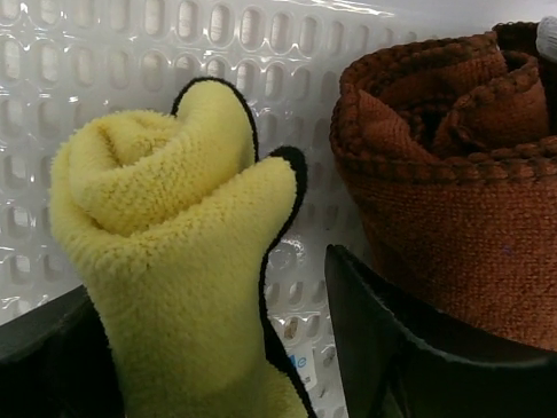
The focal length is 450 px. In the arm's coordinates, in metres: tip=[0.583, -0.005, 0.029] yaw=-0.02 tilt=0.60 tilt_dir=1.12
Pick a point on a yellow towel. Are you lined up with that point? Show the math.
Yellow towel: pixel (169, 217)
Spot straight below the gripper: (234, 240)
Error right in the picture ≈ -0.027 m
Error up in the picture ≈ 0.036 m
Picture right, in the arm's axes = (cos(yaw), sin(yaw)) = (cos(-0.02), sin(-0.02)) = (1.000, -0.020)
Picture up, in the arm's axes = (-sin(yaw), cos(yaw)) = (0.020, 1.000)
Move = error right × picture right + error up × picture up = -0.027 × (1.000, -0.020) + 0.036 × (0.020, 1.000) = (-0.026, 0.037) m
Target = tip + move = (0.583, -0.005) + (-0.026, 0.037) = (0.557, 0.032) m
Distance to move = √((-0.026)² + 0.037²) = 0.045 m
Lined up (within 0.02 m)? 0.045 ≥ 0.02, so no
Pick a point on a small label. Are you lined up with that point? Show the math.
Small label: pixel (300, 355)
Spot straight below the gripper: (234, 240)
Error right in the picture ≈ 0.027 m
Error up in the picture ≈ -0.054 m
Picture right, in the arm's axes = (cos(yaw), sin(yaw)) = (cos(-0.02), sin(-0.02)) = (1.000, -0.020)
Picture up, in the arm's axes = (-sin(yaw), cos(yaw)) = (0.020, 1.000)
Move = error right × picture right + error up × picture up = 0.027 × (1.000, -0.020) + (-0.054) × (0.020, 1.000) = (0.026, -0.055) m
Target = tip + move = (0.583, -0.005) + (0.026, -0.055) = (0.609, -0.060) m
Distance to move = √(0.026² + (-0.055)²) = 0.061 m
Lined up (within 0.02 m)? 0.061 ≥ 0.02, so no
